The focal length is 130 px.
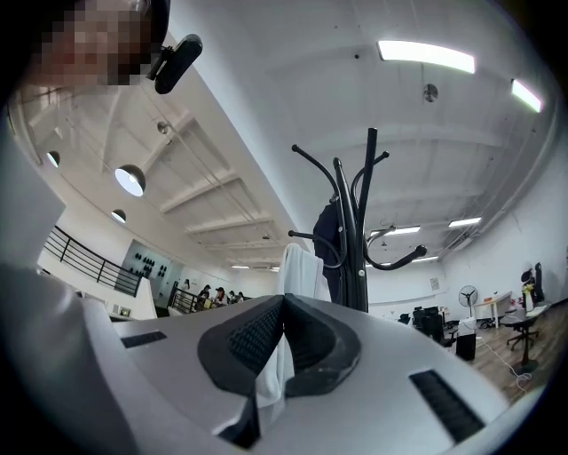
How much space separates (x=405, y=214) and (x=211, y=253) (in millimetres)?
7992

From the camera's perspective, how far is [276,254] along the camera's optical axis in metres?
5.784

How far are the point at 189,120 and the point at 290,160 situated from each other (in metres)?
1.909

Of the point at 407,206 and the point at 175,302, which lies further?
the point at 175,302

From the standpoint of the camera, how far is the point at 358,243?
0.236 metres

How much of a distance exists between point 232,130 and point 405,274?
6785mm

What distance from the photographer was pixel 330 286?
304 millimetres

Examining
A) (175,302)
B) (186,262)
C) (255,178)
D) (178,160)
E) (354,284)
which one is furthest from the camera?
(186,262)

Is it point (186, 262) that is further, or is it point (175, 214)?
point (186, 262)

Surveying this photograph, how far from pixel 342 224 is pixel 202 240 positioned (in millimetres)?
6761

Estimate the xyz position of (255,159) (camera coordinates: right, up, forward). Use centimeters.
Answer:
(-21.5, 49.7, 89.2)

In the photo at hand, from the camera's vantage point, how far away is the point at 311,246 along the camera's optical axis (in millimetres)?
2272

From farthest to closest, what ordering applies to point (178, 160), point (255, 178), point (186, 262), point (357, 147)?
point (186, 262)
point (178, 160)
point (357, 147)
point (255, 178)

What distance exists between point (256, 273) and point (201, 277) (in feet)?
8.991

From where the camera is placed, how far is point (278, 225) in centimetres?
160.8

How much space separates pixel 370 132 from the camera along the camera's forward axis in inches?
5.82

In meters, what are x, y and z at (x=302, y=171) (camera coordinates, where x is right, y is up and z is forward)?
(0.350, 1.170, 2.597)

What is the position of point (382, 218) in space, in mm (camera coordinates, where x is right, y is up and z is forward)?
(2773, 296, 3345)

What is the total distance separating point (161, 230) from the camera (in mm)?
4278

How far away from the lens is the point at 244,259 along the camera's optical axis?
20.665ft

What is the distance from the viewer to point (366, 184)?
19.0cm

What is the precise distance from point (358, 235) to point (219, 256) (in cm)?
720.1

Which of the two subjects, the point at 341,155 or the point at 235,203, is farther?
the point at 235,203
